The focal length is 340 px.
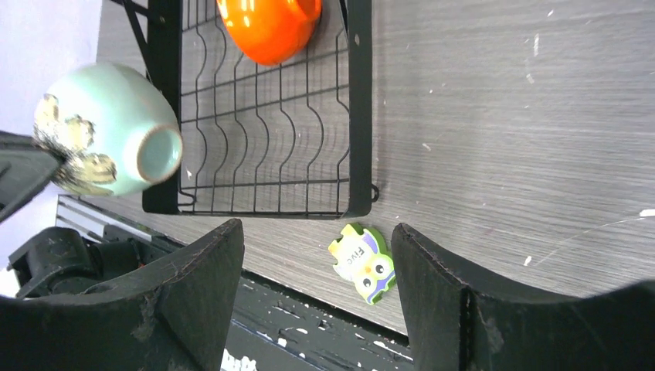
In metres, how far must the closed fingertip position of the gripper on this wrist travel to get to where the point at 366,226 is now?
0.191

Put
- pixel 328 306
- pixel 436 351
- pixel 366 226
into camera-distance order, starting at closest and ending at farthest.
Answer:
1. pixel 436 351
2. pixel 366 226
3. pixel 328 306

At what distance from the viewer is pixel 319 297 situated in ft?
1.185

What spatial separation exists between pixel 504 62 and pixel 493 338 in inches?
10.81

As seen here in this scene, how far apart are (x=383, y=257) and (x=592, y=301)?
0.268m

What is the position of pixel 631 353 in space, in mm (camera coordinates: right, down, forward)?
(36, 19, 39)

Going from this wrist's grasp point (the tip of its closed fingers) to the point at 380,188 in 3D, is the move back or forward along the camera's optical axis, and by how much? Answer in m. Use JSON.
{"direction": "forward", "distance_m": 0.177}

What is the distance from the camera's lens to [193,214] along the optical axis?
436mm

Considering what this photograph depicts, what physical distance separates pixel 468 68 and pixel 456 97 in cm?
2.5

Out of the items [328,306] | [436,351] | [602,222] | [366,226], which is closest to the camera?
[436,351]

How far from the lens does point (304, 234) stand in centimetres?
37.2

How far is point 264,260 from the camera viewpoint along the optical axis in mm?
401

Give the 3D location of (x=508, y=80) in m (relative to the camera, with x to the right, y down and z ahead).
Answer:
(0.151, -0.089, 0.271)

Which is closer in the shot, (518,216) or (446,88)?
(518,216)

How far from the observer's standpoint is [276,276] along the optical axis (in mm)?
392

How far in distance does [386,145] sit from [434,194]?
65mm

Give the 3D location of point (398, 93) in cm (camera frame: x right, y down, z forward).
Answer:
(7.2, -9.2, 31.8)

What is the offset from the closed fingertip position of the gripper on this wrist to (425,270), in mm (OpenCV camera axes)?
(34, 6, -47)

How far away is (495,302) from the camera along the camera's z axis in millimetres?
62

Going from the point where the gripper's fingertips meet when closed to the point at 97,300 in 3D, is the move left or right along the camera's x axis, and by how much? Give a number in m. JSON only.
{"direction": "left", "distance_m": 0.038}

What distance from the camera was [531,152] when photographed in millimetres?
262

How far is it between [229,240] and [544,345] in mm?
102

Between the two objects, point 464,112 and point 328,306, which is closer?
point 464,112

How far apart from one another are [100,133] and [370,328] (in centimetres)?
29.2

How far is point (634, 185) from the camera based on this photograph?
0.229 m

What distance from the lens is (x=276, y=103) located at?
1.297 feet
